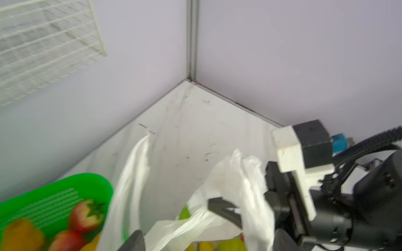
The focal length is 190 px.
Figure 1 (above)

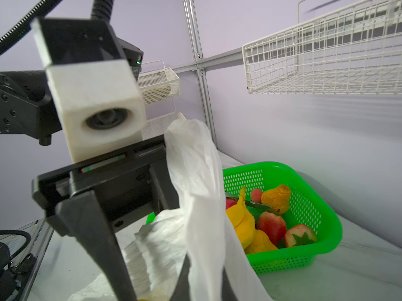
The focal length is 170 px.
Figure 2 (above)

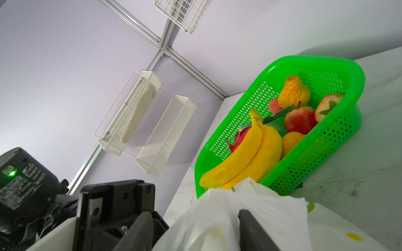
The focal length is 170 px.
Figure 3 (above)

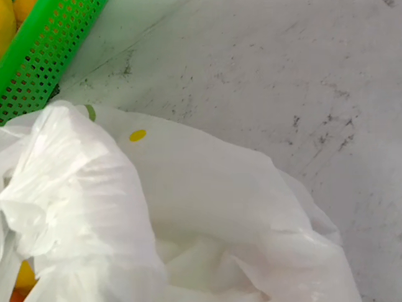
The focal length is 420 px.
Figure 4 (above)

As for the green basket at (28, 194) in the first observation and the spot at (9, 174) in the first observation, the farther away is the spot at (9, 174) in the first observation.
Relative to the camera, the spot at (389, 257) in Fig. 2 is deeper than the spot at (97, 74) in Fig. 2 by 25.7 centimeters.
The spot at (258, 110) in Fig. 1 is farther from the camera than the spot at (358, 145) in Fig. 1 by 59.3 centimeters.
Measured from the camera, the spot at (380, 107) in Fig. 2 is 30.1 centimeters away.
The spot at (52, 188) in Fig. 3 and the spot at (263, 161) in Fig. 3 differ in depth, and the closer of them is the spot at (52, 188) in Fig. 3.
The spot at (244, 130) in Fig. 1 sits 64.6 centimeters from the camera.
